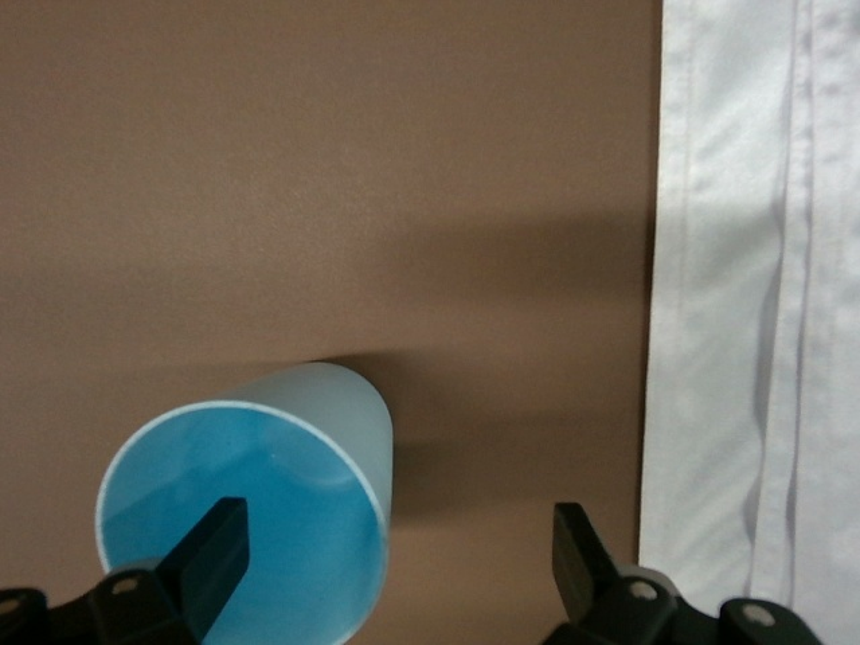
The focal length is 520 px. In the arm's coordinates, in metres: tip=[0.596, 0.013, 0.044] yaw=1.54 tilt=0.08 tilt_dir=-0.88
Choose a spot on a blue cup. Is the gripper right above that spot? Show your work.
Blue cup: pixel (297, 442)
Going straight down, the gripper lands at: (401, 525)
Error right in the image: about -0.049 m
Error up in the image: about 0.009 m
Image right, in the arm's axes = (cos(yaw), sin(yaw)) = (cos(1.54), sin(1.54)) = (0.031, 1.000)
Image up, in the arm's axes = (-sin(yaw), cos(yaw)) = (-1.000, 0.031)
Move = error right * image right + error up * image up = -0.049 * (0.031, 1.000) + 0.009 * (-1.000, 0.031) = (-0.011, -0.049) m
Target = tip + move = (0.596, 0.013) + (-0.011, -0.049) = (0.585, -0.036) m
Length of the move = sqrt((-0.011)^2 + (-0.049)^2) = 0.050 m
Lined up (within 0.02 m)? 0.050 >= 0.02, so no
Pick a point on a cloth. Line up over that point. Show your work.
Cloth: pixel (750, 470)
Going straight down, the gripper lands at: (401, 525)
Error right in the image: about 0.131 m
Error up in the image: about -0.001 m
Image right, in the arm's axes = (cos(yaw), sin(yaw)) = (cos(1.54), sin(1.54)) = (0.031, 1.000)
Image up, in the arm's axes = (-sin(yaw), cos(yaw)) = (-1.000, 0.031)
Move = error right * image right + error up * image up = 0.131 * (0.031, 1.000) + (-0.001) * (-1.000, 0.031) = (0.005, 0.131) m
Target = tip + move = (0.596, 0.013) + (0.005, 0.131) = (0.601, 0.144) m
Length of the move = sqrt(0.005^2 + 0.131^2) = 0.131 m
Lined up before moving (within 0.02 m)? 0.131 >= 0.02, so no
